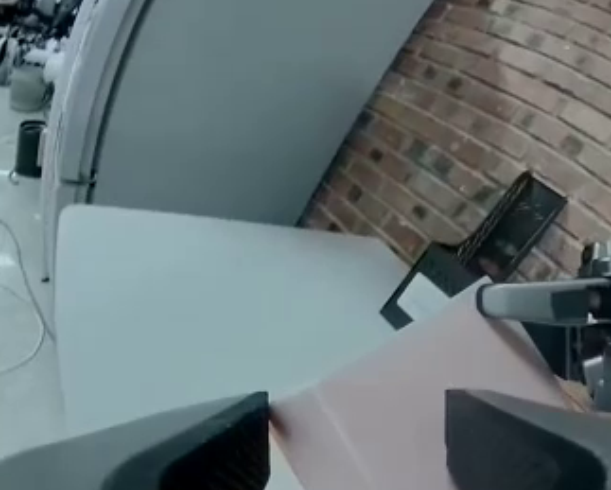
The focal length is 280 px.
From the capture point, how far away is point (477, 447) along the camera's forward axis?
0.205 feet

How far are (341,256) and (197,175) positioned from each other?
31.0cm

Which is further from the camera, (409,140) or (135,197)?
(409,140)

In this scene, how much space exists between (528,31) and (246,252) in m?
0.72

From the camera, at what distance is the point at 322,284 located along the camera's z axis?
0.39 metres

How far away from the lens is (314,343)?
0.940 feet

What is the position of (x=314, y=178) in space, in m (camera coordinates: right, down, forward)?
(0.022, -0.167, 0.712)

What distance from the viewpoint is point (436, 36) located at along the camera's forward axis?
57.2 cm

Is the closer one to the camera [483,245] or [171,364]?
[171,364]

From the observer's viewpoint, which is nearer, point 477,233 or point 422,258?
point 422,258

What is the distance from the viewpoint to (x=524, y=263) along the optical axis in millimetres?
443

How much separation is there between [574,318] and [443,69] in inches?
25.45

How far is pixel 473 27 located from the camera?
505 mm

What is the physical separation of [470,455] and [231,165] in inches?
22.63

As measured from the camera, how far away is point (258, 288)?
12.55 inches

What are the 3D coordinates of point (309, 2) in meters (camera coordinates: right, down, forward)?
(-0.008, -0.415, 0.411)

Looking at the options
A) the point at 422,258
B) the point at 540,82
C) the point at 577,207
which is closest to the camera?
the point at 422,258

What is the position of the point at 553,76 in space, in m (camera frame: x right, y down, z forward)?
(0.477, -0.350, 0.393)

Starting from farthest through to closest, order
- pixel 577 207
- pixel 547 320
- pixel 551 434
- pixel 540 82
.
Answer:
1. pixel 540 82
2. pixel 577 207
3. pixel 547 320
4. pixel 551 434

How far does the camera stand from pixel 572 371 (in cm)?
17.2

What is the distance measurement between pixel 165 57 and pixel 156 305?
1.179ft

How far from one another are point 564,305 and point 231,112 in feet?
1.76

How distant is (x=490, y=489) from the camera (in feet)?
0.17
